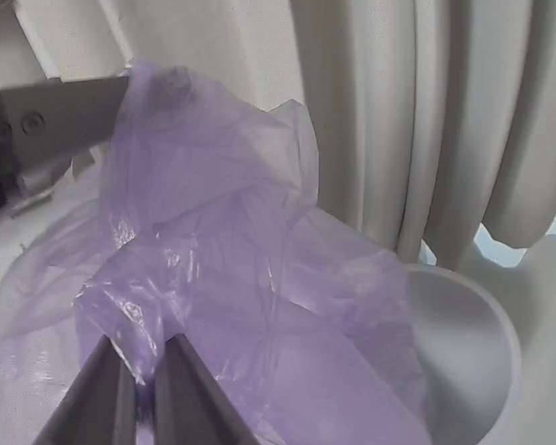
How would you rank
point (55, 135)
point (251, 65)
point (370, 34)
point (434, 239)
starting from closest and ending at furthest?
point (55, 135), point (370, 34), point (251, 65), point (434, 239)

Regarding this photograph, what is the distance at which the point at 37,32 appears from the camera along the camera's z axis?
42.3 cm

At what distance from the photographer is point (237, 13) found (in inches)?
16.20

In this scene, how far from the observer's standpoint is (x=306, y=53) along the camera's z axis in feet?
1.23

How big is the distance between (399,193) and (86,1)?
1.821 feet

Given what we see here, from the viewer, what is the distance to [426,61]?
35.6 cm

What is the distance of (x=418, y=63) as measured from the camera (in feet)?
1.20

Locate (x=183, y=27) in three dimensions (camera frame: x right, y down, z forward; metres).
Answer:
(-0.112, -0.257, 0.400)

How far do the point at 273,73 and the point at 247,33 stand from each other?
0.235ft

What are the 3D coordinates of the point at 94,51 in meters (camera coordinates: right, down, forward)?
(-0.288, -0.280, 0.460)

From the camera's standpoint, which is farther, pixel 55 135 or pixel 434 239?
pixel 434 239

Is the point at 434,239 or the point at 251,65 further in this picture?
the point at 434,239

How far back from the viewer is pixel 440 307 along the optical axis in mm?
470

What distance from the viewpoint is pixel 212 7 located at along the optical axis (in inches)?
15.71

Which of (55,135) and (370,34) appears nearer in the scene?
(55,135)

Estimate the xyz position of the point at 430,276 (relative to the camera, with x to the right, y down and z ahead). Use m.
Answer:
(0.188, 0.069, 0.443)

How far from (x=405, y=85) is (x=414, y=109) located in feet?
0.13

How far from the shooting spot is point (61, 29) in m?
0.42

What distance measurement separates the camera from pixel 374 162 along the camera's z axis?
48.7cm

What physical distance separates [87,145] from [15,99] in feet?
0.09

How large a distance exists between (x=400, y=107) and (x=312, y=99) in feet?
0.35

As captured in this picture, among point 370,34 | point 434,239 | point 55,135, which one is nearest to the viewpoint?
point 55,135

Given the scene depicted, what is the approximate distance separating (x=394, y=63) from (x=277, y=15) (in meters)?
0.14
